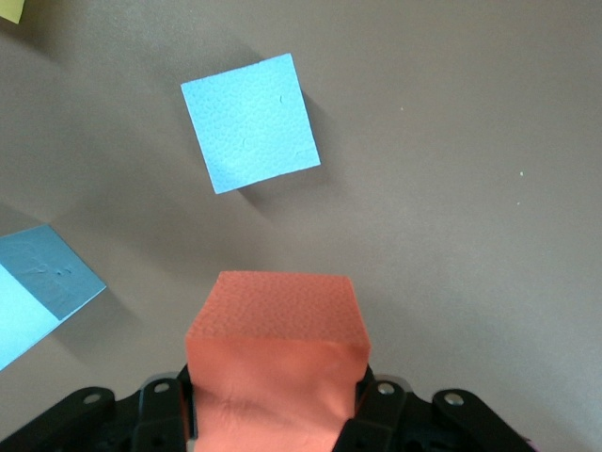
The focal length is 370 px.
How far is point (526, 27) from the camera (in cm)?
24.5
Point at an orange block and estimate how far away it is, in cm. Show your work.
Pixel: (278, 343)
Edge pixels: (188, 361), (367, 361)
Size in pixels = 367 - 188 = 179 px
True size ~ 5.8 cm
Depth = focal length * true size / size in pixels = 370 * 5.8 / 179 = 12.0 cm
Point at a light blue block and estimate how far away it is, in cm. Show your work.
Pixel: (247, 112)
Edge pixels: (236, 70), (266, 178)
Size in pixels = sqrt((266 - 236)**2 + (178 - 70)**2) = 112 px
True size ~ 5.7 cm
Depth = focal length * true size / size in pixels = 370 * 5.7 / 112 = 18.8 cm
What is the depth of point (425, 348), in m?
0.292
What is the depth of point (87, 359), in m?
0.280
